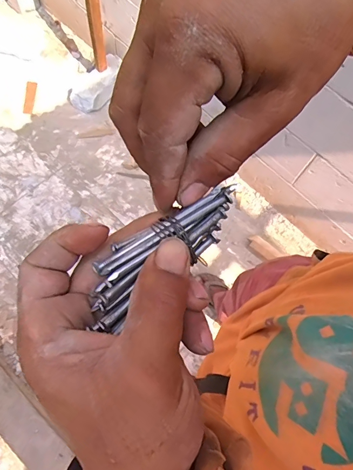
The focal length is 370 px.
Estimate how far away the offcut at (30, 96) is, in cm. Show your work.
Edge pixels: (32, 81), (27, 114)
Physical span ≈ 14.4 cm
Span in the image = sqrt((32 - 27)^2 + (114 - 81)^2) = 33 px
Distance = focal length * physical span / span in the image = 370 * 14.4 / 33 = 161.5 cm
